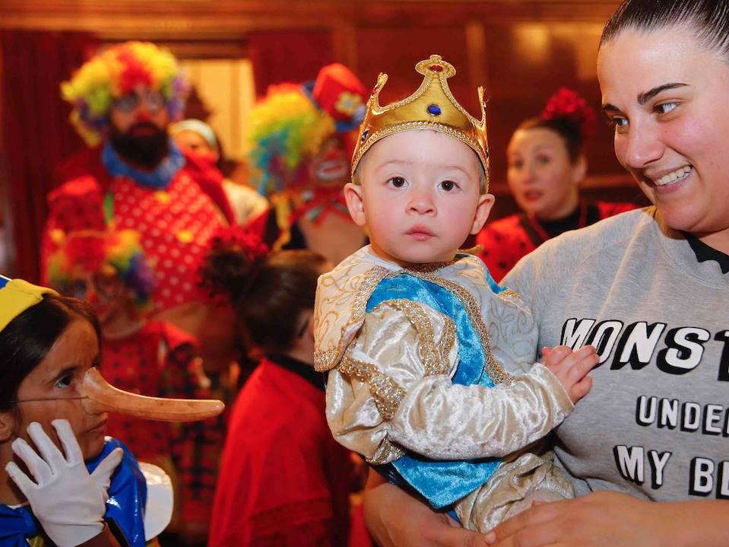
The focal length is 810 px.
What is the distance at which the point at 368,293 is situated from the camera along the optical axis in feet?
4.49

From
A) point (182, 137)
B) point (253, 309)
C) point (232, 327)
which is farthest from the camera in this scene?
point (182, 137)

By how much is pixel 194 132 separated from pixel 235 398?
210cm

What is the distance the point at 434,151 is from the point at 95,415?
83 cm

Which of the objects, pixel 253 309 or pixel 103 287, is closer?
pixel 253 309

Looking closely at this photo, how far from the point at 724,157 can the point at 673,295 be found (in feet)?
0.81

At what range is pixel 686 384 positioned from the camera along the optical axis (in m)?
1.25

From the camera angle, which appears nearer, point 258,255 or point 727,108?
point 727,108

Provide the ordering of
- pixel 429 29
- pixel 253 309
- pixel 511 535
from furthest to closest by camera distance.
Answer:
pixel 429 29
pixel 253 309
pixel 511 535

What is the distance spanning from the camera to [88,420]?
5.29 ft

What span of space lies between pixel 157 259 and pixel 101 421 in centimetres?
229

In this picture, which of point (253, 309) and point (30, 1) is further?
point (30, 1)

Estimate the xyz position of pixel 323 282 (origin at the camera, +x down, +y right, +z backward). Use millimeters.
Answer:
(17, -74, -1488)

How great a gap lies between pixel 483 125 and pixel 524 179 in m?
2.27

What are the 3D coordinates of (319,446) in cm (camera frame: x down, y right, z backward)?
(50, -13, -235)

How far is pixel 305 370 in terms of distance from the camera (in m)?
2.49

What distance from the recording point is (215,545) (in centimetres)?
228

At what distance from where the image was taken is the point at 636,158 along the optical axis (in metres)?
1.33

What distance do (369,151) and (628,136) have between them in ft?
1.54

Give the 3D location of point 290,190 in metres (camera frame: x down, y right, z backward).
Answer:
(-0.38, -0.34, -3.74)

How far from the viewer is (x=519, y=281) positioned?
5.45ft

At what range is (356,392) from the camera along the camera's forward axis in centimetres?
138

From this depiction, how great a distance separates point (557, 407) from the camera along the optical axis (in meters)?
1.33
